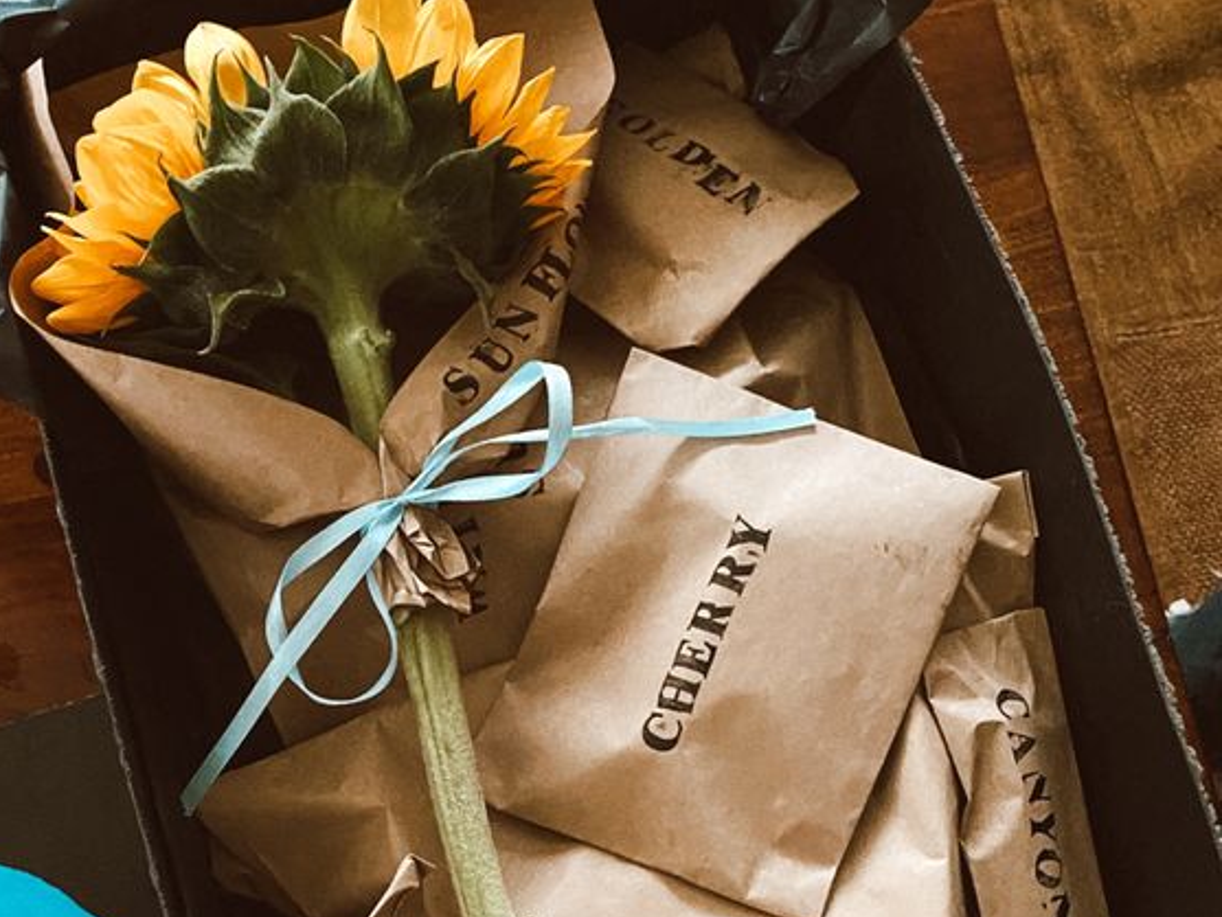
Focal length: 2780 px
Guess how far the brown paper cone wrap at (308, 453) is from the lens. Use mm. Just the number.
730

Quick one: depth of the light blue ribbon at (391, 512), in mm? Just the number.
719

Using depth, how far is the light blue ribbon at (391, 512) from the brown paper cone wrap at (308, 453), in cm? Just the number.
2.9

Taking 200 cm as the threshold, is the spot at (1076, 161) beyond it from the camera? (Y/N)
N

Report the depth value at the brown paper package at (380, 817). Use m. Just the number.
0.756

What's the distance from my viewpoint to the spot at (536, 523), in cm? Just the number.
76.4

